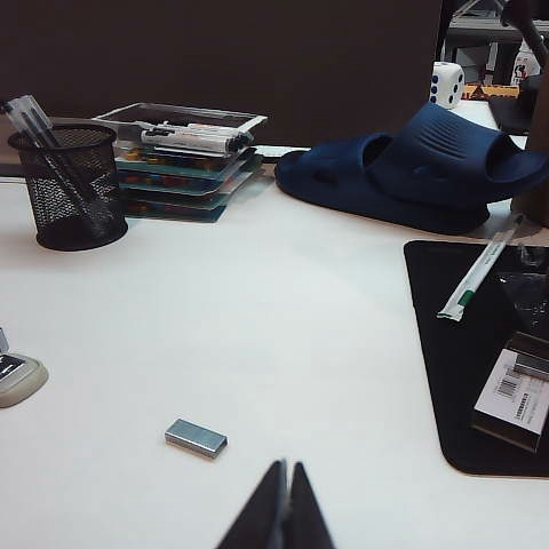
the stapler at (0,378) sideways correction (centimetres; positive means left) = +20.1
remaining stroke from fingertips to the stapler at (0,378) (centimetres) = 17.4
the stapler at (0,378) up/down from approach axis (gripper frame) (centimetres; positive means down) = +14.1
